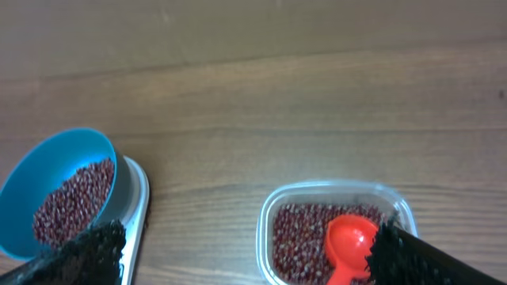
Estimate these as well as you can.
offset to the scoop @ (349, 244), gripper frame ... 10.9 centimetres right, then 15.2 centimetres down, then 14.1 centimetres forward.
